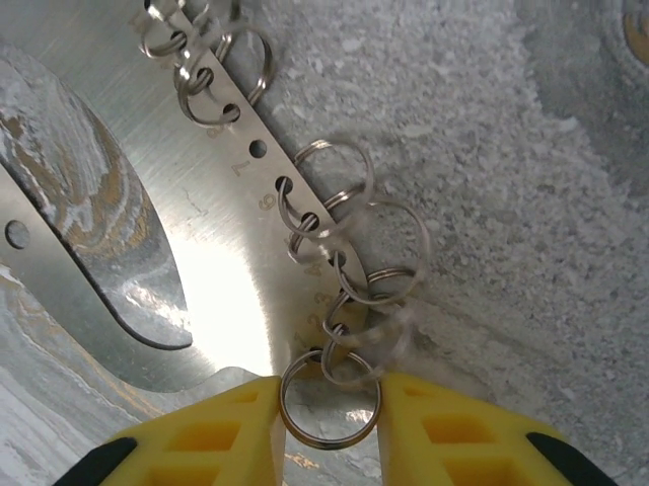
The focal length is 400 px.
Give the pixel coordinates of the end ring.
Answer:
[327, 443]

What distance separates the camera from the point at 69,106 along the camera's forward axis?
0.325 feet

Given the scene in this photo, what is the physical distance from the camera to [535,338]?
0.285 feet

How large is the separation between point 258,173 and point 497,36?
0.189 feet

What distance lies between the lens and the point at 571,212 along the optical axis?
81 millimetres

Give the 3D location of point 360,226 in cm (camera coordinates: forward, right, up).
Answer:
(9.0, 0.8, 0.4)

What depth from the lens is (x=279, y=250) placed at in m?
0.095

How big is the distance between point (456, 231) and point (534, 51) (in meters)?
0.039

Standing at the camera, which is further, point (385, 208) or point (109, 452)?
point (385, 208)

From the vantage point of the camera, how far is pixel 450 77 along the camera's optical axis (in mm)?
81

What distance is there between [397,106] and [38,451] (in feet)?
0.474

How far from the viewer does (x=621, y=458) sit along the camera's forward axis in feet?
0.287

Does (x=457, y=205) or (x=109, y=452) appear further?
(x=457, y=205)

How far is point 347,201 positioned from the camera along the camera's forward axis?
0.090m

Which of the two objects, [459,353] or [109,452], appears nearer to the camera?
[109,452]

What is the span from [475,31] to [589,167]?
0.036 meters

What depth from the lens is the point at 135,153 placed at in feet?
0.320

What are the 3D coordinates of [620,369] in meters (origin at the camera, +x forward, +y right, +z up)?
(0.084, 0.063, -0.027)
